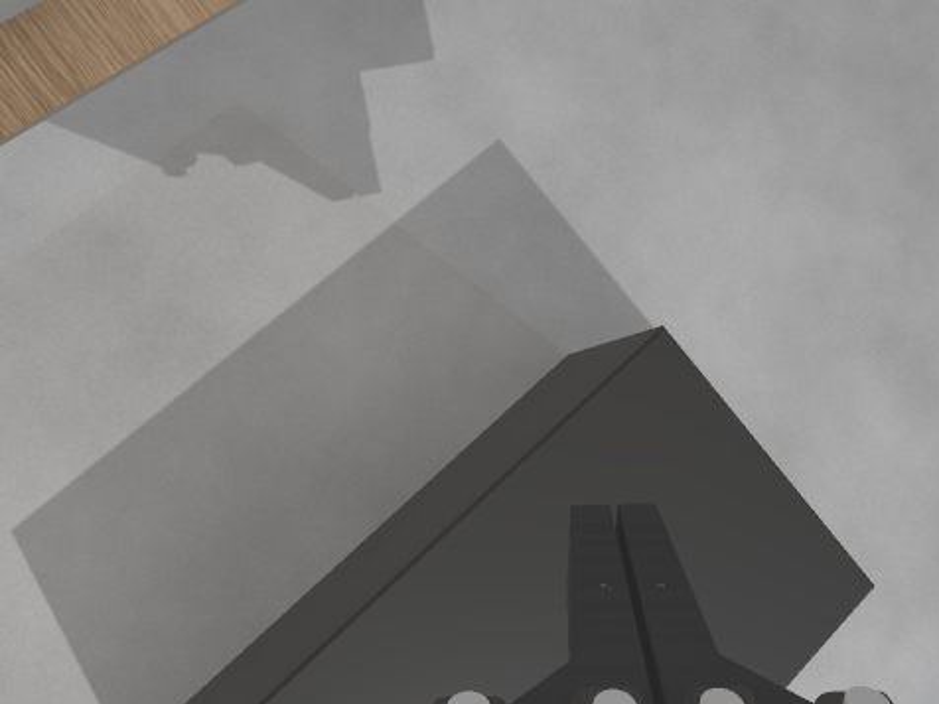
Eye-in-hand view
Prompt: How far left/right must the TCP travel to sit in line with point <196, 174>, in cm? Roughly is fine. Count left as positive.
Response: +9

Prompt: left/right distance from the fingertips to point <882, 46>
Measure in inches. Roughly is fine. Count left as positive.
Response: -4

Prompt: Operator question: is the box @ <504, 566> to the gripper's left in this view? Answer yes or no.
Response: yes

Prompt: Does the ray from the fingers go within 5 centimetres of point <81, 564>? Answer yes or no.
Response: no

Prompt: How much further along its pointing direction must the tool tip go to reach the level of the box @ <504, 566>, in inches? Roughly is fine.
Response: 1

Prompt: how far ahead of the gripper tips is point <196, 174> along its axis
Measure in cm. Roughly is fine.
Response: 10

